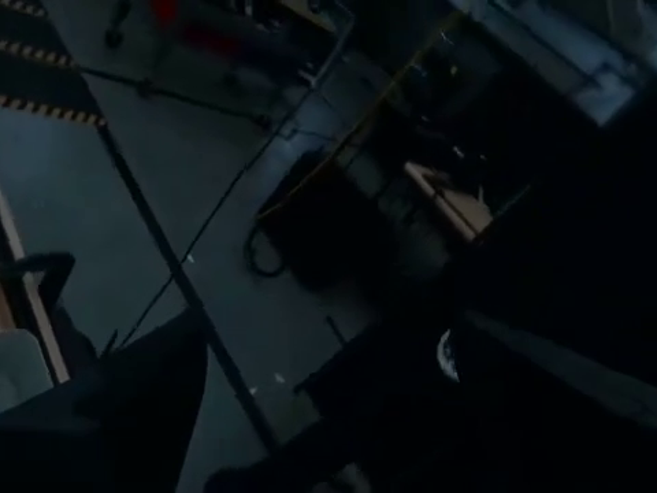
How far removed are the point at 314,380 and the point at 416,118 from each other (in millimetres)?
1753

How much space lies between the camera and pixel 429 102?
2.852m

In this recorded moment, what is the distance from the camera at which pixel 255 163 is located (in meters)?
3.237

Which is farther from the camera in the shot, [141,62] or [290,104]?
[290,104]

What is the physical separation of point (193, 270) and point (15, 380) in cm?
161.4

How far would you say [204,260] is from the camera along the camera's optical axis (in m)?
2.189

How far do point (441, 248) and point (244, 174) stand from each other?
138.6cm

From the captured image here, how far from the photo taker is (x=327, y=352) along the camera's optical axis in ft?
7.635

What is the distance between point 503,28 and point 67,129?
9.185 feet

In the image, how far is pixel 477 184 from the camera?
9.329ft

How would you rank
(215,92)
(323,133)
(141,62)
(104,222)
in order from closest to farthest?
(104,222) → (141,62) → (215,92) → (323,133)

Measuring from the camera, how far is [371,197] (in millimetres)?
2801

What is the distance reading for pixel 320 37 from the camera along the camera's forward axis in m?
3.607

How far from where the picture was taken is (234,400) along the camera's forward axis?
175.6cm

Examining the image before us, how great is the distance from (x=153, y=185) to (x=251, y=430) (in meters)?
1.381

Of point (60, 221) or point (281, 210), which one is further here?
point (281, 210)

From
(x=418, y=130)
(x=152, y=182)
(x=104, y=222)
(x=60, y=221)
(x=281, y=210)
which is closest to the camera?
(x=60, y=221)

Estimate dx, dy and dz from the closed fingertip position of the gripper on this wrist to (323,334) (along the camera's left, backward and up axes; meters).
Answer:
(0.032, -2.291, -0.456)

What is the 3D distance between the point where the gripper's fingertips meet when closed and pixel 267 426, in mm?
1815

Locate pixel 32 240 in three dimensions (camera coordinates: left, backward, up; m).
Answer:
(1.152, -1.635, 0.024)

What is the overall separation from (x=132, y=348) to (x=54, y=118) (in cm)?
261.3

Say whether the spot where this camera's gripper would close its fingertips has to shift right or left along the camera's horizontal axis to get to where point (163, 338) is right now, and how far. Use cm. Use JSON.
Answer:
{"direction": "left", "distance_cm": 3.4}

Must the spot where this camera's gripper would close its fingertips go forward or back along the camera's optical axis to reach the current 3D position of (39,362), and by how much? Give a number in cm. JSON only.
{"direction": "forward", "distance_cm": 39.6}

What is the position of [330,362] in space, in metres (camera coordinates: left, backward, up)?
(-0.005, -1.923, -0.499)

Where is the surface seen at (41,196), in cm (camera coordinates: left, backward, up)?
(123.0, -180.8, 21.4)

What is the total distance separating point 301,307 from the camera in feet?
8.052
